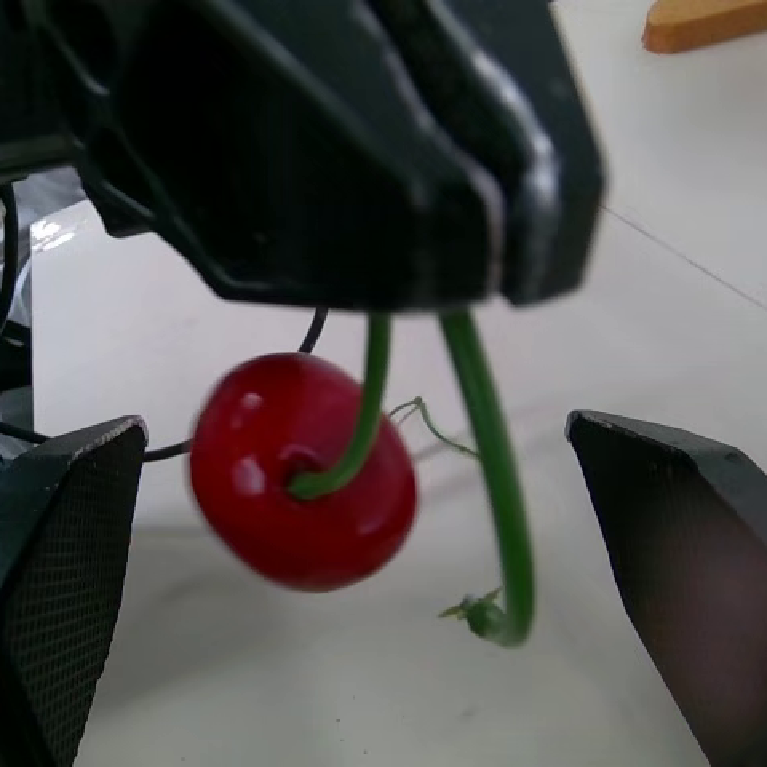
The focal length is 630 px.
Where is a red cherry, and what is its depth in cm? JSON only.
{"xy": [278, 416], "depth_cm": 8.1}
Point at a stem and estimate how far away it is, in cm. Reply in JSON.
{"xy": [307, 486], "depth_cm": 7.8}
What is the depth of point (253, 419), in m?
0.08
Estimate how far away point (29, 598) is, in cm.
6.0
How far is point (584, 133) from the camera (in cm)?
5.4
